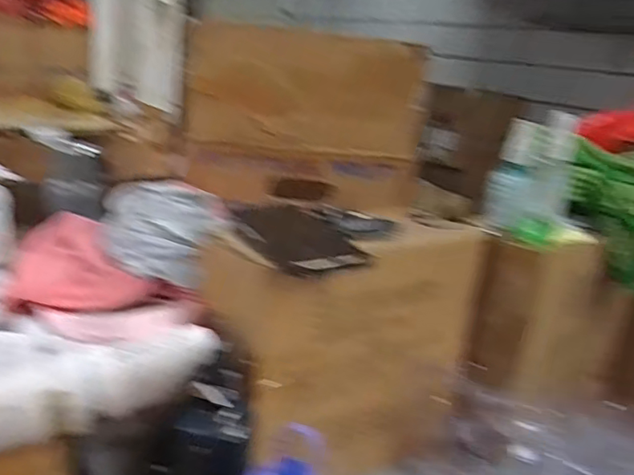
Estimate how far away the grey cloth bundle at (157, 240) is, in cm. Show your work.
Endpoints: (101, 220), (228, 221)
Physical span: about 13.7 cm
Apparent span = sqrt((228 - 101)^2 + (221 - 220)^2) = 127 px
Focal length: about 580 px
Depth = focal length * physical span / apparent span = 580 * 13.7 / 127 = 62.6 cm
